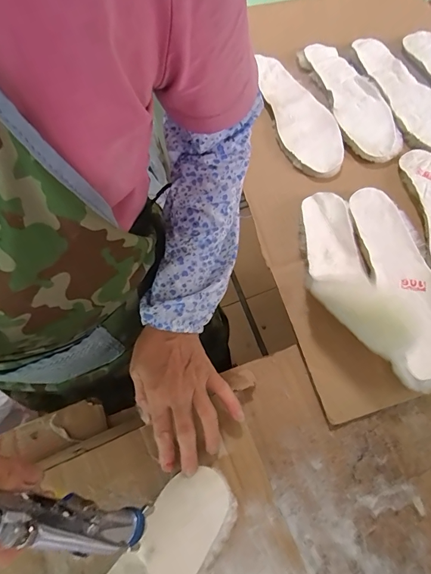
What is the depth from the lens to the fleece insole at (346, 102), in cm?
61.7
